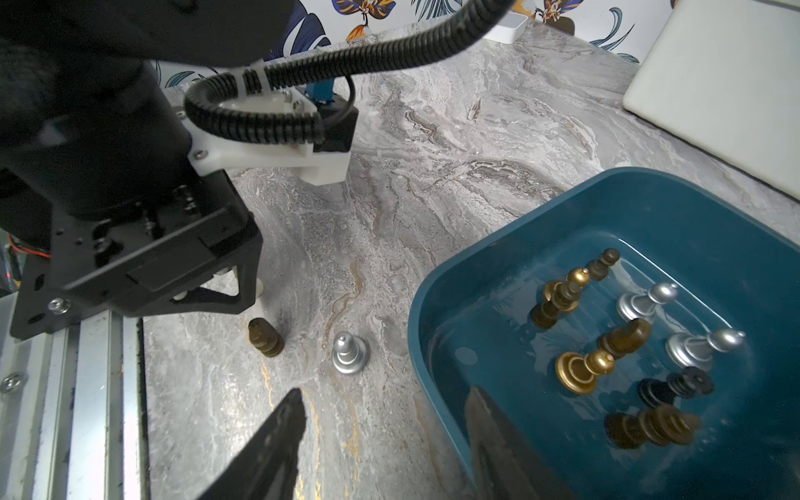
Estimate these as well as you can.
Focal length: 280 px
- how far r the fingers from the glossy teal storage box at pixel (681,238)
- 10.5in.
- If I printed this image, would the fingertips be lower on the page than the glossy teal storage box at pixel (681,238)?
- Yes.
